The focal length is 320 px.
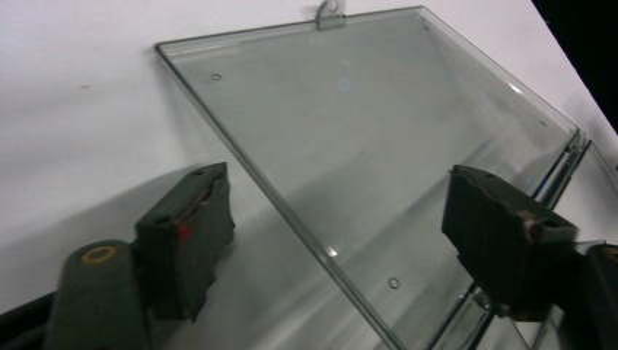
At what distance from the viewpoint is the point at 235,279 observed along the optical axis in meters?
0.10

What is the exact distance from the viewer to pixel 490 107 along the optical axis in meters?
0.22

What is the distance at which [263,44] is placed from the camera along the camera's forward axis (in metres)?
0.13

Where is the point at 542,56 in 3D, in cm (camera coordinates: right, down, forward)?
(23.9, -12.2, 32.0)

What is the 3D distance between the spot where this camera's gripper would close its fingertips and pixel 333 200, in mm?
6

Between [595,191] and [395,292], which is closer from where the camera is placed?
[395,292]

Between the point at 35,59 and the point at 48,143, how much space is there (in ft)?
0.09

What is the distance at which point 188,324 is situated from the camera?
0.298 ft

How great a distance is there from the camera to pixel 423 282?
120 mm

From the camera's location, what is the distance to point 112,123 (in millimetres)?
98

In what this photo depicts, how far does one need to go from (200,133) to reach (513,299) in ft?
0.33

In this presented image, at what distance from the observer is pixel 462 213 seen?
86mm

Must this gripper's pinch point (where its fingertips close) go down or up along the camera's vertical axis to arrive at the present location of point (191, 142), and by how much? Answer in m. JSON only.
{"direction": "up", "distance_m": 0.019}

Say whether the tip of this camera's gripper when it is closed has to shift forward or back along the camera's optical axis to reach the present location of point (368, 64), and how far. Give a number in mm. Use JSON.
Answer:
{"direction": "forward", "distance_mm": 56}

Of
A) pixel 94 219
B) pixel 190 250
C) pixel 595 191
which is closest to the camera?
pixel 190 250

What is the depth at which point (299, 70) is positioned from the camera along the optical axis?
139 millimetres

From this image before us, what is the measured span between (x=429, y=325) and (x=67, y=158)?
0.413ft

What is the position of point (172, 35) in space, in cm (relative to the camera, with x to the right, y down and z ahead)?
(-5.1, -5.3, 11.9)

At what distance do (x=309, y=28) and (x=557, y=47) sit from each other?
0.35 meters

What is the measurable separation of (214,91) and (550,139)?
0.27 meters

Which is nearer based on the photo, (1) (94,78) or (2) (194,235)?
(2) (194,235)

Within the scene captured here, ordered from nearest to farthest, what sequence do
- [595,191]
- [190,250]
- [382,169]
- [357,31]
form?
[190,250], [382,169], [357,31], [595,191]

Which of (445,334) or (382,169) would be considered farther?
(382,169)

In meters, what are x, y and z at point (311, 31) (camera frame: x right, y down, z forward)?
(0.001, -0.071, 0.157)

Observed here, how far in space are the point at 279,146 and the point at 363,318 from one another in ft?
0.21

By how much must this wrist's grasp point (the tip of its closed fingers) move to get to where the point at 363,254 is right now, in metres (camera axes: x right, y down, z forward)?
(0.010, 0.021, 0.001)

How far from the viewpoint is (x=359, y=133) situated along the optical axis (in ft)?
0.48
